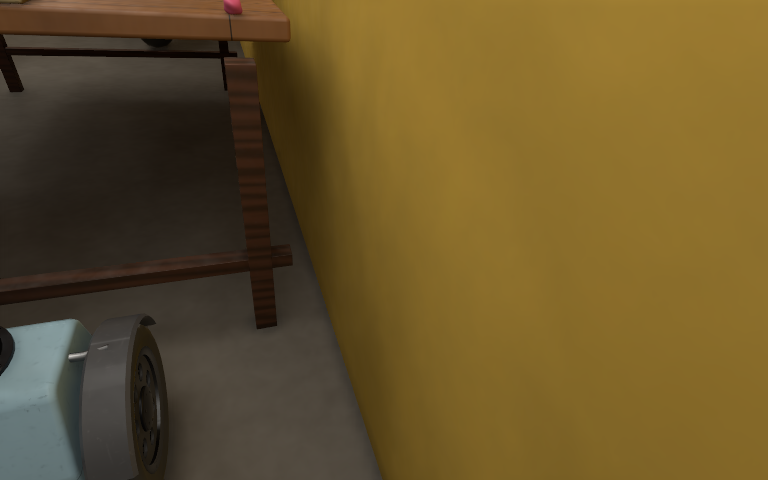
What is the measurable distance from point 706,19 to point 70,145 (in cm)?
263.2

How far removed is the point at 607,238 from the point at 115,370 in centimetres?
76.1

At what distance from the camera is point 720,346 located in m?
0.221

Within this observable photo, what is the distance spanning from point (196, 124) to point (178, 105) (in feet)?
1.227

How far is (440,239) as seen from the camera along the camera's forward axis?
0.518 meters

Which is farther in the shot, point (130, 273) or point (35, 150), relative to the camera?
point (35, 150)

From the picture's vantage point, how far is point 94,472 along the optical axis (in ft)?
2.153

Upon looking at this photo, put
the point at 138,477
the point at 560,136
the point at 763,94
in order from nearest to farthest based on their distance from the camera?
the point at 763,94, the point at 560,136, the point at 138,477

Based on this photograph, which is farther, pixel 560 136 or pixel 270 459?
pixel 270 459

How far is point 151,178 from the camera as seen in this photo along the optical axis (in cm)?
193.9

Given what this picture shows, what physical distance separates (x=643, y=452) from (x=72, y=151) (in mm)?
2559

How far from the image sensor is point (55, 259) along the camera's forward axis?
4.699 feet

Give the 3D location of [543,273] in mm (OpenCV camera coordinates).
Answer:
(131, 27, 346)

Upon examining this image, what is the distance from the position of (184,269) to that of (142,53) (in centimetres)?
242.2

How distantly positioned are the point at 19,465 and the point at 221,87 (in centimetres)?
296.3

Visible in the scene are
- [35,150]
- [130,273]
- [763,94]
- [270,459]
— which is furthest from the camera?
[35,150]

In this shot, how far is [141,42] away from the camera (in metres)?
4.066

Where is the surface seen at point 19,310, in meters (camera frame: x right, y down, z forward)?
(-1.068, 0.207, 1.238)

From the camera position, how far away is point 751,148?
0.197 metres

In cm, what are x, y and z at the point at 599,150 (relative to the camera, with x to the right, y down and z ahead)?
(14.2, -5.9, 27.9)

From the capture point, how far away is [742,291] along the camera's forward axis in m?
0.208

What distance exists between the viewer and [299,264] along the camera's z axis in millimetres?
1525

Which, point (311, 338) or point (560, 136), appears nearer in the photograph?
point (560, 136)
